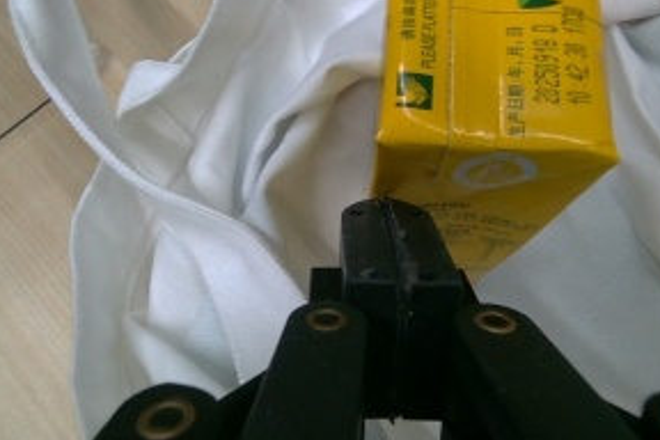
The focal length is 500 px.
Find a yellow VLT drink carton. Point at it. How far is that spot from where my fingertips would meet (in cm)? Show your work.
Where the fingertips would meet: pixel (370, 230), depth ~ 11.2 cm
Yellow VLT drink carton: pixel (496, 145), depth ~ 8.2 cm
Forward = object depth - fingertip depth = 8.2 - 11.2 = -3.0 cm
Right of the fingertips ~ 1.8 cm
Down from the fingertips ~ -1.6 cm
Straight-line distance = sqrt(forward**2 + right**2 + down**2) = sqrt((-3.0)**2 + 1.8**2 + (-1.6)**2) = 3.8 cm
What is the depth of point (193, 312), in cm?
15.4
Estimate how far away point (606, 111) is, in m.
0.082
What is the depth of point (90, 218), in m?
0.153
